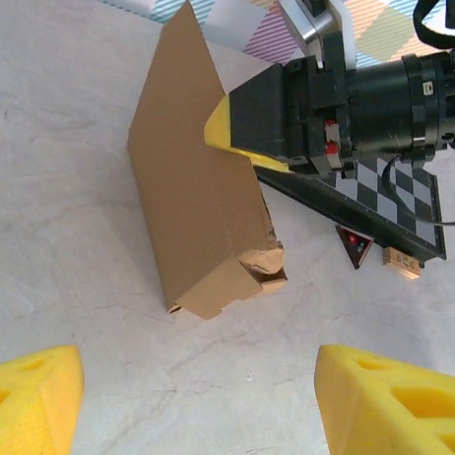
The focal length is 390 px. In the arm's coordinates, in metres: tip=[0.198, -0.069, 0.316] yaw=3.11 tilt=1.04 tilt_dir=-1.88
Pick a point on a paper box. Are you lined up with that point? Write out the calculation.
Paper box: at (192, 209)
Going straight down, the gripper lands at: (50, 421)
Offset right in the image ≈ 0.071 m
Offset up in the image ≈ 0.152 m
Image right, in the arm's axes = (cos(yaw), sin(yaw)) = (cos(3.11), sin(3.11)) = (-1.000, 0.032)
Image up, in the arm's axes = (-sin(yaw), cos(yaw)) = (-0.032, -1.000)
Move = offset right * image right + offset up * image up = 0.071 * (-1.000, 0.032) + 0.152 * (-0.032, -1.000) = (-0.076, -0.150) m
Goal = tip + move = (0.198, -0.069) + (-0.076, -0.150) = (0.122, -0.219) m
Distance to move = sqrt((-0.076)^2 + (-0.150)^2) = 0.168 m
Lined up (within 0.02 m)? 0.168 >= 0.02, so no
